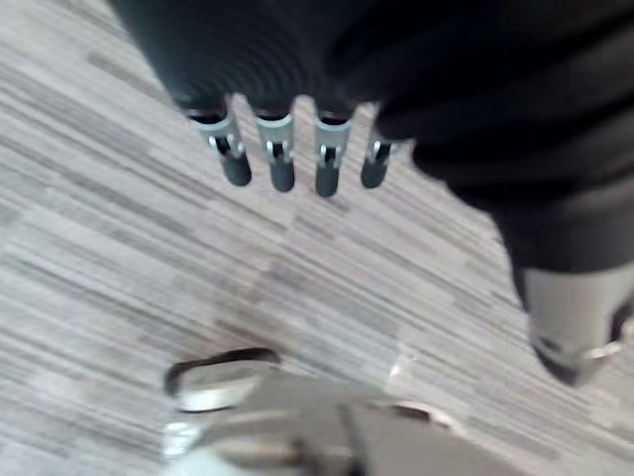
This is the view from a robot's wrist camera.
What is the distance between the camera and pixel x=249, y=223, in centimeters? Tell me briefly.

Pixel x=249, y=223 has a depth from the camera of 58.8 cm.

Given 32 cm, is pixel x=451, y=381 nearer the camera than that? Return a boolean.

False

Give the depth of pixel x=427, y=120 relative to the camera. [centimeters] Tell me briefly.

The camera sees pixel x=427, y=120 at a depth of 6.8 cm.

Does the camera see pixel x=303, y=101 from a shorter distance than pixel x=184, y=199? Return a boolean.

False

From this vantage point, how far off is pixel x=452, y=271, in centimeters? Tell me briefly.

From the lens, pixel x=452, y=271 is about 71.0 cm away.

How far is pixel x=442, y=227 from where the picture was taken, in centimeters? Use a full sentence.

In this image, the depth of pixel x=442, y=227 is roughly 71.8 cm.

